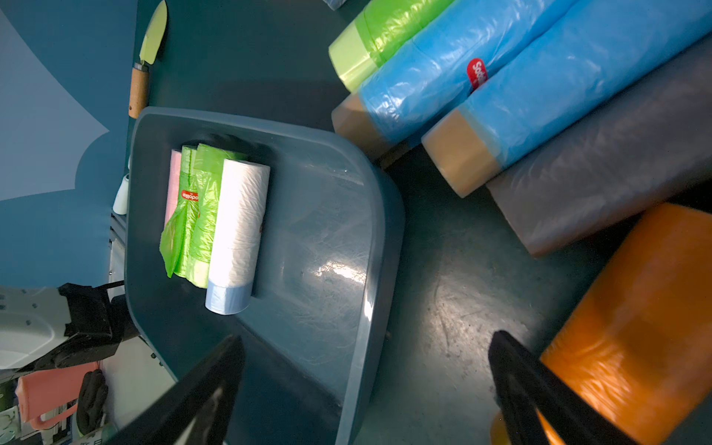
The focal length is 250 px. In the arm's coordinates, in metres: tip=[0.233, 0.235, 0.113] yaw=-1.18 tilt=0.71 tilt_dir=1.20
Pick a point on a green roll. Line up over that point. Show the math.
Green roll: pixel (211, 156)
Going straight down, the gripper lands at: (438, 287)
Offset right in the picture ≈ -0.220 m
Offset up in the picture ≈ 0.104 m
Picture right, in the arm's axes = (cos(yaw), sin(yaw)) = (cos(-1.18), sin(-1.18)) = (0.381, -0.925)
Picture up, in the arm's axes = (-sin(yaw), cos(yaw)) = (0.925, 0.381)
Move = offset right × picture right + offset up × picture up = -0.220 × (0.381, -0.925) + 0.104 × (0.925, 0.381) = (0.012, 0.243) m
Target = tip + move = (0.233, 0.235) + (0.012, 0.243) = (0.245, 0.478) m
Length of the move = √(0.012² + 0.243²) = 0.243 m
Lined up before moving (within 0.02 m)? 0.243 ≥ 0.02, so no
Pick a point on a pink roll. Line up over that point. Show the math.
Pink roll: pixel (174, 177)
Going straight down, the gripper lands at: (438, 287)
Offset right in the picture ≈ -0.317 m
Offset up in the picture ≈ 0.091 m
Picture right, in the arm's axes = (cos(yaw), sin(yaw)) = (cos(-1.18), sin(-1.18)) = (0.381, -0.925)
Picture up, in the arm's axes = (-sin(yaw), cos(yaw)) = (0.925, 0.381)
Move = offset right × picture right + offset up × picture up = -0.317 × (0.381, -0.925) + 0.091 × (0.925, 0.381) = (-0.037, 0.328) m
Target = tip + move = (0.233, 0.235) + (-0.037, 0.328) = (0.196, 0.563) m
Length of the move = √((-0.037)² + 0.328²) = 0.330 m
Lined up before moving (within 0.02 m)? 0.330 ≥ 0.02, so no
